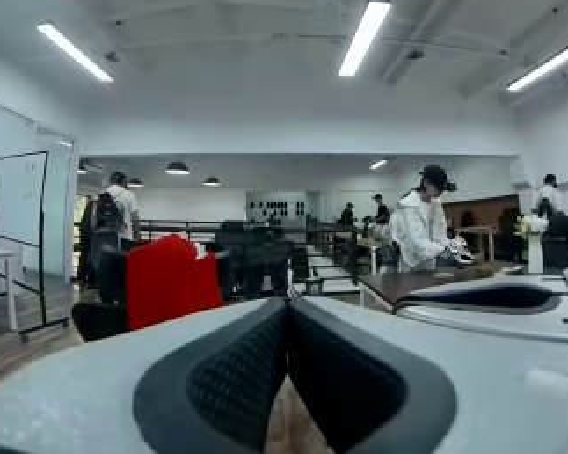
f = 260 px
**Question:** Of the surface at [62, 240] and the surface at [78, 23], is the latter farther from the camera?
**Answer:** No

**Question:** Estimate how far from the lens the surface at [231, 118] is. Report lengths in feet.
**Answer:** Approximately 13.2 feet.

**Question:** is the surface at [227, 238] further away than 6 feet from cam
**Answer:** Yes

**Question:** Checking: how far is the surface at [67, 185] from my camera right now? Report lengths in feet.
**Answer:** That's 12.6 feet.

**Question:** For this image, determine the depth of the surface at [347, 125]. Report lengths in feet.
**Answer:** 13.5 feet, roughly.

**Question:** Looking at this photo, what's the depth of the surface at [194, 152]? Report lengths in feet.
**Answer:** 13.2 feet or so.

